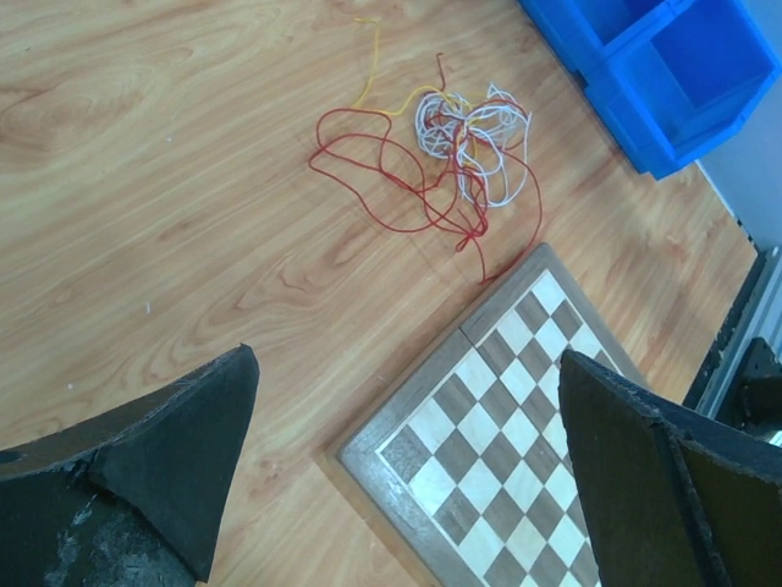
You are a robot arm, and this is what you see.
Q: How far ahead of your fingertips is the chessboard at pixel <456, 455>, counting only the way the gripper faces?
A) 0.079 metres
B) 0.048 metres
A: A
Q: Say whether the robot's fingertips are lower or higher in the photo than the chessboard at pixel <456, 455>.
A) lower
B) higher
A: B
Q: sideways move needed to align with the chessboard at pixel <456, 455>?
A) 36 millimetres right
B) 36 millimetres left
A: A
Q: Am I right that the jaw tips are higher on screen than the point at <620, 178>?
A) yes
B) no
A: B
